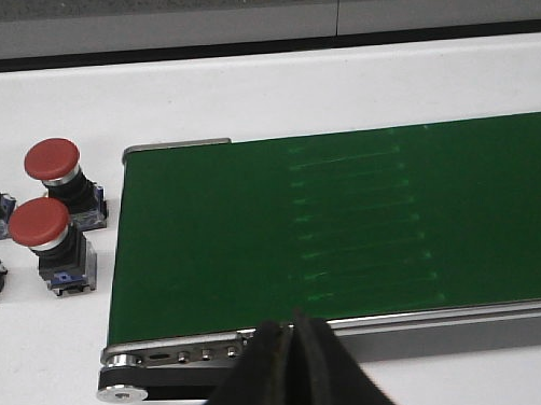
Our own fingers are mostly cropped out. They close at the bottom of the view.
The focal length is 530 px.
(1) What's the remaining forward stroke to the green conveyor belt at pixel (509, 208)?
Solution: 234 mm
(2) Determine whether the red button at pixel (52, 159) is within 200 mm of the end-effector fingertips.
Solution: No
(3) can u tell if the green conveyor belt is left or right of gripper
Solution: Right
